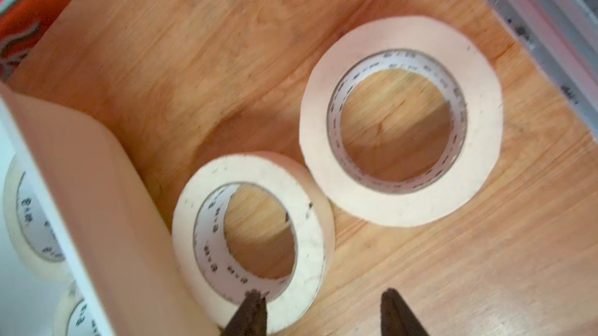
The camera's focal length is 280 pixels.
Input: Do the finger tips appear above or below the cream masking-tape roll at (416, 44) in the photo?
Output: below
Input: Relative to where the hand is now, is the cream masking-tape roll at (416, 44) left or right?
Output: right
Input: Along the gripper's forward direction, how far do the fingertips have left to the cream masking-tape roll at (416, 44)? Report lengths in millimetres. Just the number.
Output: 110
